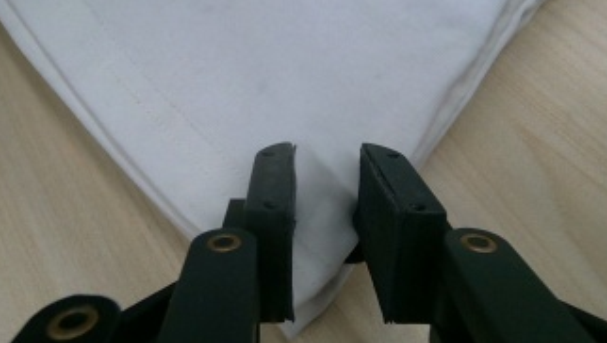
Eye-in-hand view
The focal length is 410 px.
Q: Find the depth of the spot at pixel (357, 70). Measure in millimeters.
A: Depth: 130 mm.
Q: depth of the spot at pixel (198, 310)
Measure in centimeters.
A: It's about 5.5 cm away.
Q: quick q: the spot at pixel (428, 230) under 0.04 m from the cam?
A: nope
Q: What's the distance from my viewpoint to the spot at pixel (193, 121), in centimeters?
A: Estimated at 12.4 cm.
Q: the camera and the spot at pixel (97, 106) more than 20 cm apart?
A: nope
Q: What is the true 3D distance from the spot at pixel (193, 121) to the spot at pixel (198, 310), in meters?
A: Around 0.079 m.
